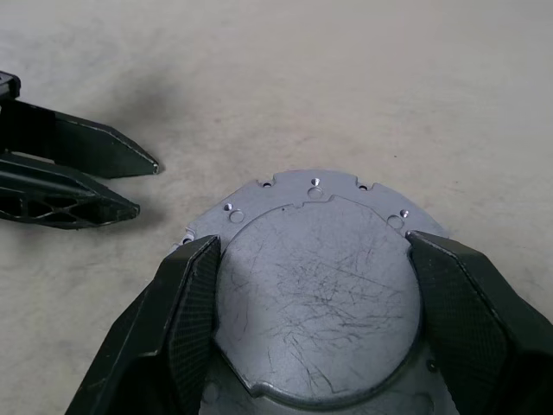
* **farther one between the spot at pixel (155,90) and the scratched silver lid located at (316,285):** spot at pixel (155,90)
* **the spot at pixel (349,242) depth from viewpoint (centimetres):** 10.0
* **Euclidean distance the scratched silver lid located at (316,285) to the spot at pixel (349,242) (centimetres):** 1.7
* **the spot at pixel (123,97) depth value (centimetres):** 22.0
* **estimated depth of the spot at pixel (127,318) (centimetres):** 6.5
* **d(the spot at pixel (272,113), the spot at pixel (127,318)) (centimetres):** 15.9
